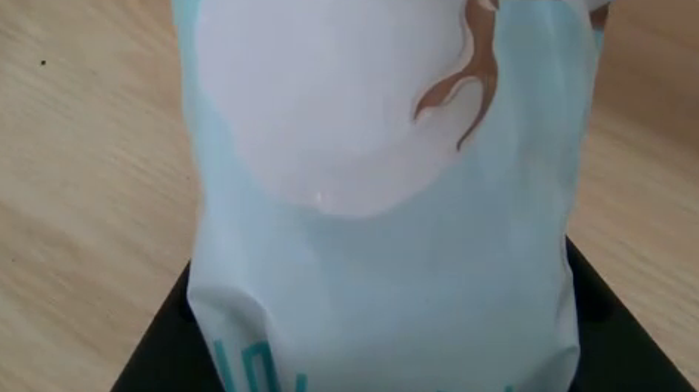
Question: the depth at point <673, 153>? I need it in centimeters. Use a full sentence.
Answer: The camera's distance to point <673, 153> comes out to 29.7 cm.

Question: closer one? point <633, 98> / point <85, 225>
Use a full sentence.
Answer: Comparing point <633, 98> with point <85, 225>, the nearer to the camera is point <85, 225>.

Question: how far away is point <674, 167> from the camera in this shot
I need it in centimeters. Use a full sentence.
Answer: In camera coordinates, point <674, 167> has a depth of 29.3 cm.

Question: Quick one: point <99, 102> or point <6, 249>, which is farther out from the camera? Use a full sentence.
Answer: Between point <6, 249> and point <99, 102>, the one lying at greater depth is point <99, 102>.

